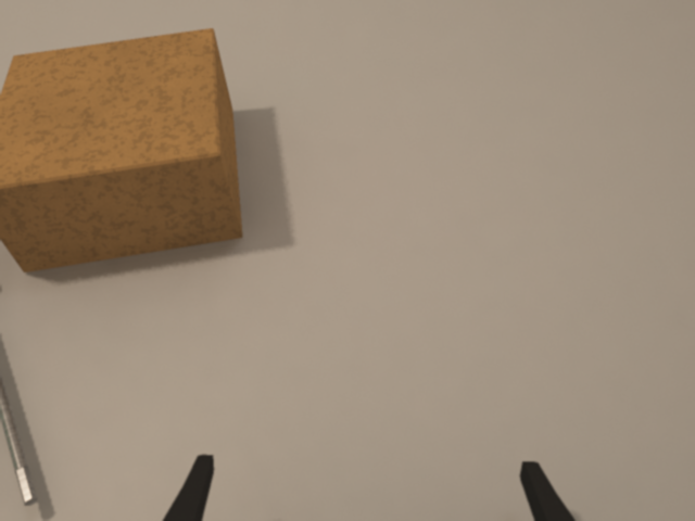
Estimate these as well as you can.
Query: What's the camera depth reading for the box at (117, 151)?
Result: 20.0 centimeters
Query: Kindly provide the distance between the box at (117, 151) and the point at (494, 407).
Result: 13.9 centimeters
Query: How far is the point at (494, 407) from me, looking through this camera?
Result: 17.9 centimeters
